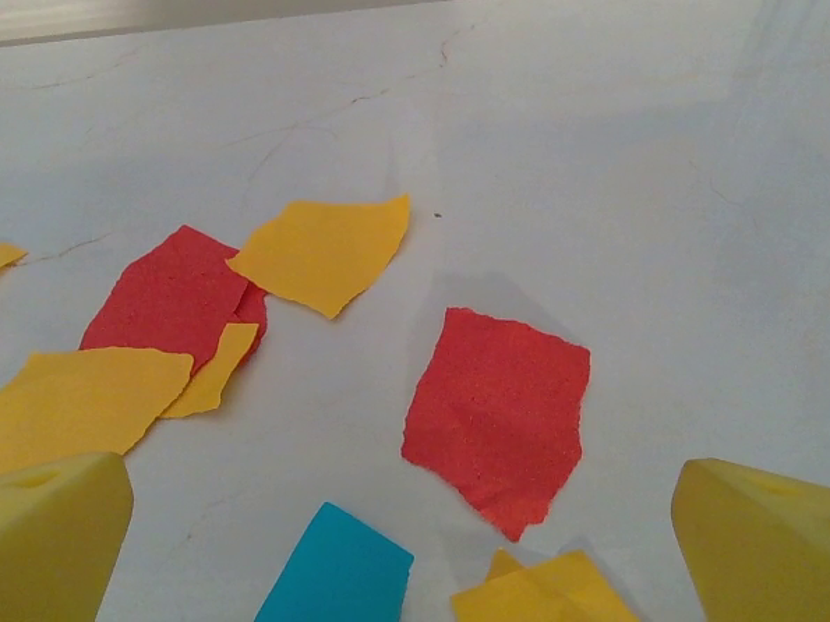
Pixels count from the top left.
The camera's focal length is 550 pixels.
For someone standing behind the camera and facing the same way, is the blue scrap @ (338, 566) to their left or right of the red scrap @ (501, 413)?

left

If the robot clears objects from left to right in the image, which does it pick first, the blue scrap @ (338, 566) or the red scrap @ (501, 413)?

the blue scrap

